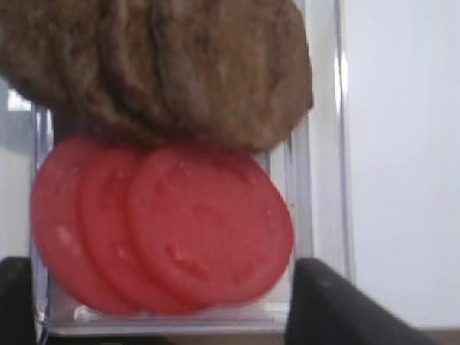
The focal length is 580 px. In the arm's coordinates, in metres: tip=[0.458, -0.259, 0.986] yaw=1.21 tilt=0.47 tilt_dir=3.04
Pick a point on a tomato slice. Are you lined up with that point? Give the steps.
Tomato slice: at (206, 214)
Spot straight below the gripper: (195, 264)
Error right in the image ~ 0.004 m
Error up in the image ~ 0.021 m
Image right, in the arm's axes = (cos(yaw), sin(yaw)) = (cos(1.21), sin(1.21)) = (0.353, 0.936)
Image up, in the arm's axes = (-sin(yaw), cos(yaw)) = (-0.936, 0.353)
Move = error right * image right + error up * image up = 0.004 * (0.353, 0.936) + 0.021 * (-0.936, 0.353) = (-0.018, 0.011) m
Goal = tip + move = (0.458, -0.259) + (-0.018, 0.011) = (0.440, -0.248) m
Distance to move = sqrt((-0.018)**2 + 0.011**2) = 0.021 m
Lined up (within 0.02 m)? 0.021 >= 0.02, so no
